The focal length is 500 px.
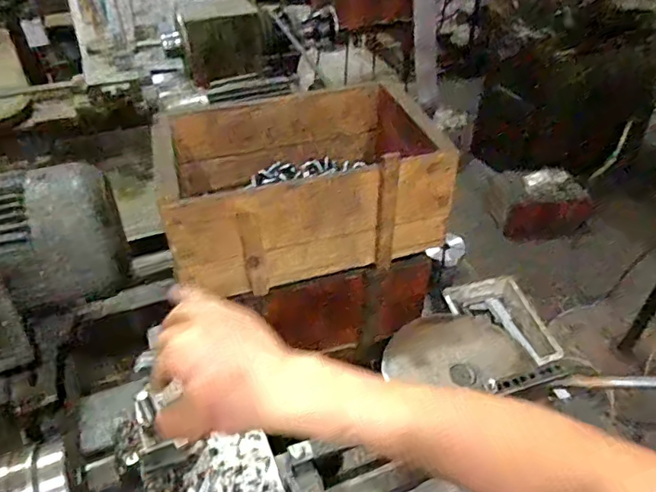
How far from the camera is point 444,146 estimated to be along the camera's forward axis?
60.9 centimetres

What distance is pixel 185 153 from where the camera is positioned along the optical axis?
0.75 m

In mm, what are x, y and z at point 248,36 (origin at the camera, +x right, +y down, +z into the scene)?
(-199, -529, 1272)

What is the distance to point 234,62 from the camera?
4.182ft

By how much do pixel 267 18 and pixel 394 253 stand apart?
86.0 cm

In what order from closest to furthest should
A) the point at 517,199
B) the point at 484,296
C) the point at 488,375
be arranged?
the point at 488,375, the point at 484,296, the point at 517,199

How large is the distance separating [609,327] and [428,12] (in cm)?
137.6

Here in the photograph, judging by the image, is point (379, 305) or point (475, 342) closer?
point (475, 342)

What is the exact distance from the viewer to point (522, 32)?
2.23m

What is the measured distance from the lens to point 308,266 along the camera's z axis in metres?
0.66

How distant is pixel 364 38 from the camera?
8.250 feet

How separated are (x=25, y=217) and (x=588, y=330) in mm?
1807

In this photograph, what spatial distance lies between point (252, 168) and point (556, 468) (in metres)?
0.61

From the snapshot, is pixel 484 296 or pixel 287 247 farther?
pixel 484 296

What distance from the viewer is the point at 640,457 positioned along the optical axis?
0.31 m

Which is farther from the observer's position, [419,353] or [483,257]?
[483,257]

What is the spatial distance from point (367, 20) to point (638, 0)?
114.0 cm

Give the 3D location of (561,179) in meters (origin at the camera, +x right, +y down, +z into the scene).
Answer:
(1.008, -0.288, 2.151)

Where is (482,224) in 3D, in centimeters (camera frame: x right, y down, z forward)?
(72.6, -10.2, 234.3)

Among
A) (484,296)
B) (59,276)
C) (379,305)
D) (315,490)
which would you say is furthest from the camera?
(484,296)

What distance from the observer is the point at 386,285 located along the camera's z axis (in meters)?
0.73

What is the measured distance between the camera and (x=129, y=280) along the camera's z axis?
0.73 m

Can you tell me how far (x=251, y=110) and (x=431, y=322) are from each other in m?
0.41
